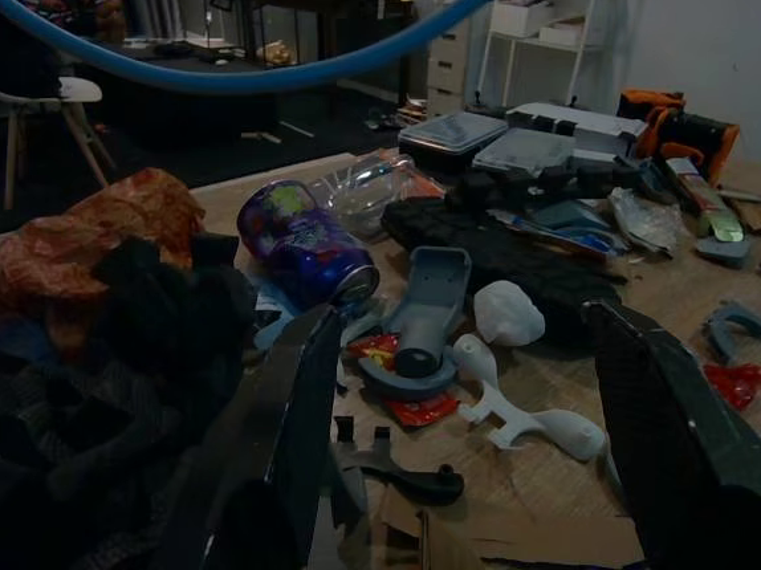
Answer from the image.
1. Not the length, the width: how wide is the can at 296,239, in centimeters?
It's about 6.7 cm across.
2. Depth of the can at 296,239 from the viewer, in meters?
0.398 m from the camera.
